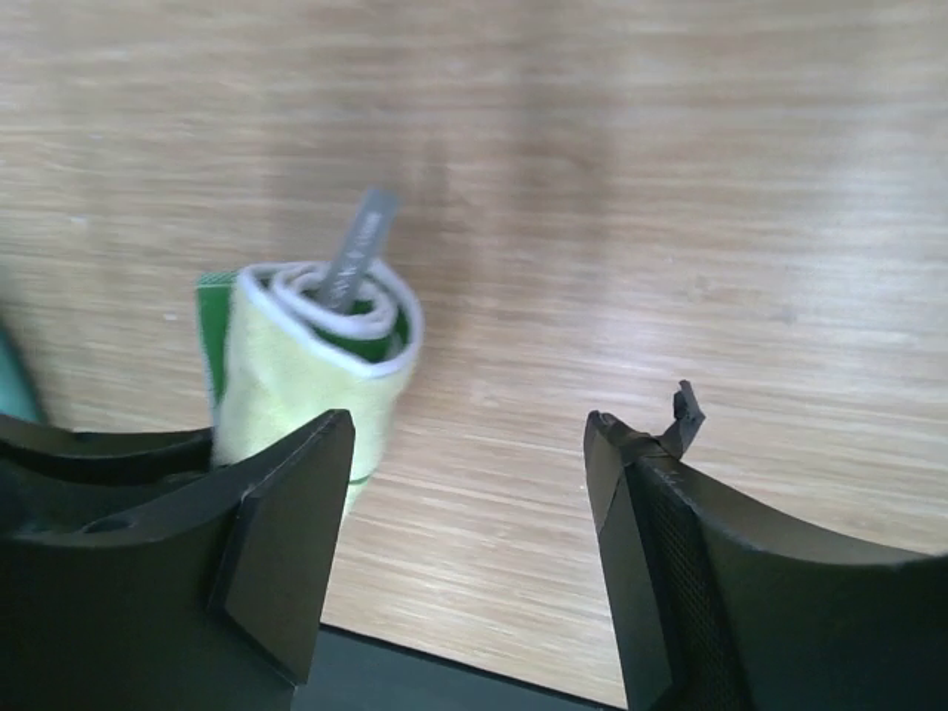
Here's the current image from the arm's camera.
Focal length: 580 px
[INFO] fingertip-to-grey tag distance: 0.074 meters
[INFO] the towel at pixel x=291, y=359 side relative to gripper (left/right): Left
[INFO] remaining end effector advance to the towel: 0.036 meters
